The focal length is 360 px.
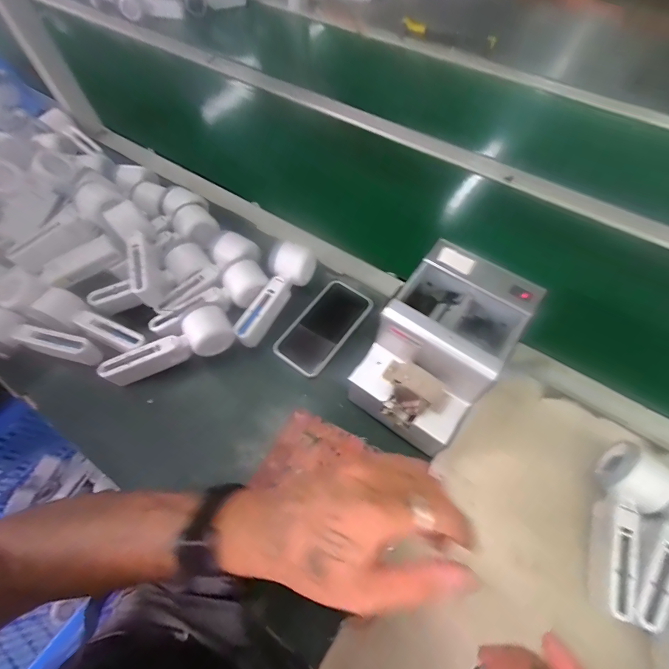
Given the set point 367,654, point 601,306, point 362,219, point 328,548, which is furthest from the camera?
point 362,219

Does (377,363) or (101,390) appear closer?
(377,363)

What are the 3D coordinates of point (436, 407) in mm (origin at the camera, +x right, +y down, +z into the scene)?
(108, 77, 376)

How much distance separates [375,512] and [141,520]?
0.604 feet

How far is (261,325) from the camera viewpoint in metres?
0.474

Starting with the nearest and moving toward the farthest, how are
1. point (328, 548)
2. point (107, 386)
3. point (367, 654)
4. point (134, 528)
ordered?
point (328, 548) → point (134, 528) → point (367, 654) → point (107, 386)

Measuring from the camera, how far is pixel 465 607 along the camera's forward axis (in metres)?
0.353

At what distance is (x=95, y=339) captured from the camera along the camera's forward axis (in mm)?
458

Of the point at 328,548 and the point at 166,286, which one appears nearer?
the point at 328,548

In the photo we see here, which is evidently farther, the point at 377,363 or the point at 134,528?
the point at 377,363

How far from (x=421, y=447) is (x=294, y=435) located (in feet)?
0.497

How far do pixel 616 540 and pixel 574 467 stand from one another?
79 mm

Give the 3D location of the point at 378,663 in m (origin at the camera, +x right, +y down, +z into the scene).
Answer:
(0.042, 0.313, 0.338)

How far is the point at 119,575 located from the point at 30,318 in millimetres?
356

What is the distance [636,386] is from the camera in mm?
518

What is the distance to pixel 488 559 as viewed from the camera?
372 mm

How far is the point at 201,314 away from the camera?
47.5 cm

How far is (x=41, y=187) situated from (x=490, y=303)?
61.2cm

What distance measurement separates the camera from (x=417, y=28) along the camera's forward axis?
34.39 inches

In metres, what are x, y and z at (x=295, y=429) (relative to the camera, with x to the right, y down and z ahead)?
(-0.044, 0.108, 0.404)

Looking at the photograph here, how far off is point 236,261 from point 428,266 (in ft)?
0.875

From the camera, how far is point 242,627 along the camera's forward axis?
17.06 inches

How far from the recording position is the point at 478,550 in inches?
14.84
